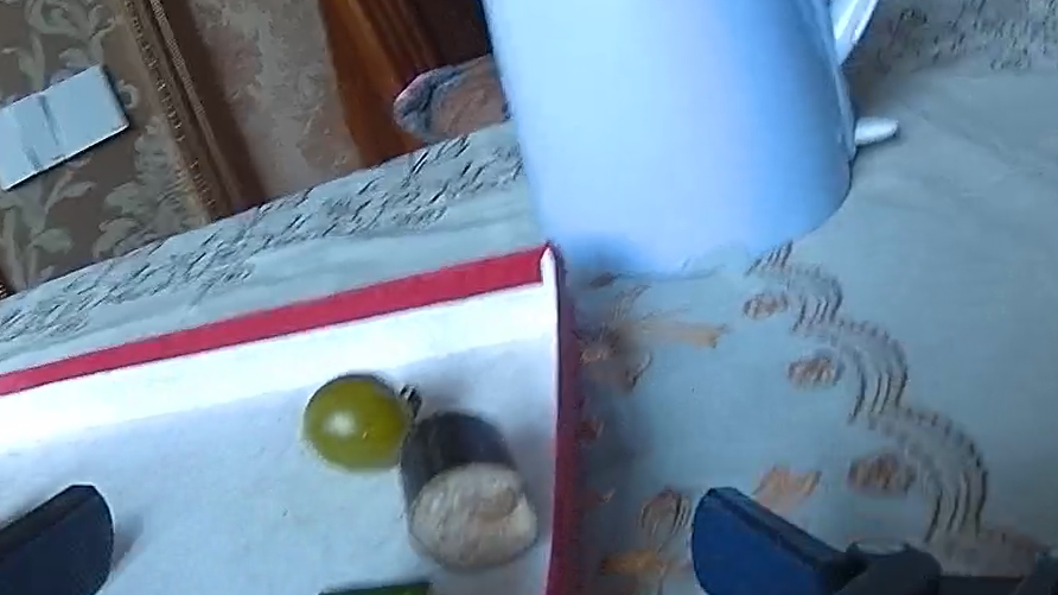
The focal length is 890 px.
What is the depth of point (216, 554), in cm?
27.8
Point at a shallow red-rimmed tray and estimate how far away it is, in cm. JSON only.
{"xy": [234, 520], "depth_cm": 29.2}
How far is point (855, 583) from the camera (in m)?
0.077
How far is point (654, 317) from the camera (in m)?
0.324
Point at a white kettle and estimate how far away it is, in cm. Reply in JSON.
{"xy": [668, 38], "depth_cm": 32.6}
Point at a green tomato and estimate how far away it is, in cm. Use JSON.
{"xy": [358, 418], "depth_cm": 27.9}
